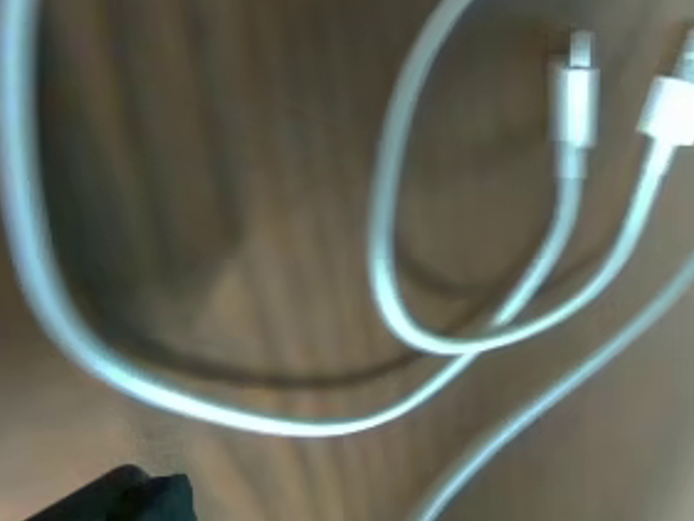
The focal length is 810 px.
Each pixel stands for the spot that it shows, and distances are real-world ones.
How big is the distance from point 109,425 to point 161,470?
1.4 cm

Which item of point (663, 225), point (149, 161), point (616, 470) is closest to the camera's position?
point (149, 161)

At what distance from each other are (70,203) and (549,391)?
12.4 cm

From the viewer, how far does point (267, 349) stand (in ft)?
0.480

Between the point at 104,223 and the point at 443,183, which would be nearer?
the point at 104,223

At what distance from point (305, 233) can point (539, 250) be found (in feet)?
0.194

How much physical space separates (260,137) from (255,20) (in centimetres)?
1.8

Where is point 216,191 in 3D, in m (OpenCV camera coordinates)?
(-0.019, -0.011, 0.129)

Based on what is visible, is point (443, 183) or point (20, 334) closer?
point (20, 334)

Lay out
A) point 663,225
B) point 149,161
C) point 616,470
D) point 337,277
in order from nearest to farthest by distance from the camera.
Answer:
point 149,161 → point 337,277 → point 663,225 → point 616,470

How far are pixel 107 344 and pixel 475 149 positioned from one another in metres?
0.072

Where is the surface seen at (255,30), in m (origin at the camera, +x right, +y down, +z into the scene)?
(-0.013, -0.034, 0.121)

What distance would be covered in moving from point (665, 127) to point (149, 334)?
0.123 meters

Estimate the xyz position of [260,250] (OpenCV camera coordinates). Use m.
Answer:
(-0.013, -0.002, 0.137)

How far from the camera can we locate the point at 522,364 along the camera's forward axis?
187 mm

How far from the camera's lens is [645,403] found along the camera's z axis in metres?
0.226

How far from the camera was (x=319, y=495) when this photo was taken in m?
0.168

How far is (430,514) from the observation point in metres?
0.191

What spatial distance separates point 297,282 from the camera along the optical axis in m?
0.144

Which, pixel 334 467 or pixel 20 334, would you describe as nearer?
pixel 20 334

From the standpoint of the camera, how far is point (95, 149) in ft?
0.384

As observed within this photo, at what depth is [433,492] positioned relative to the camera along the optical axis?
0.617 ft

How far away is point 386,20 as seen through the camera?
0.131 m
